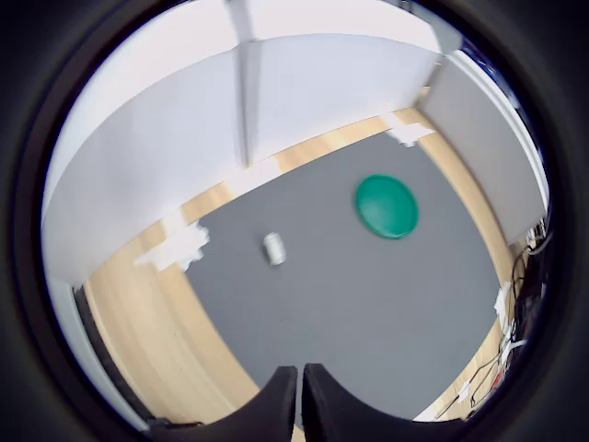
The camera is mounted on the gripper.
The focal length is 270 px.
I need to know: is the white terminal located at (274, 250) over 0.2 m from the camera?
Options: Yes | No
Yes
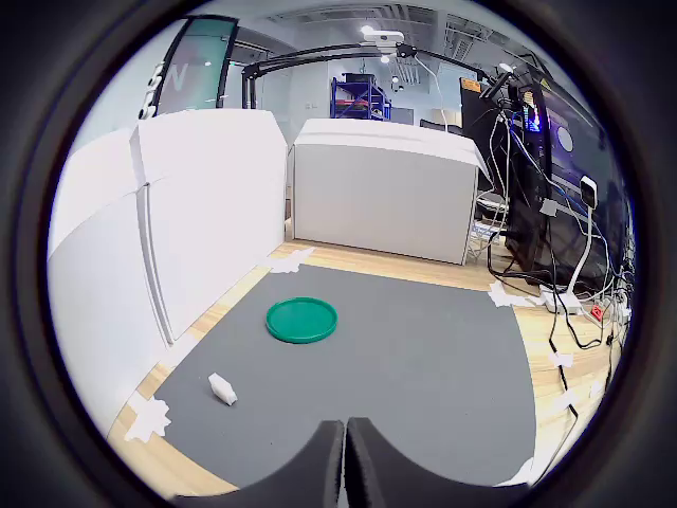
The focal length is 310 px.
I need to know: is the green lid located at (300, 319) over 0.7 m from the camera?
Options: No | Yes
No
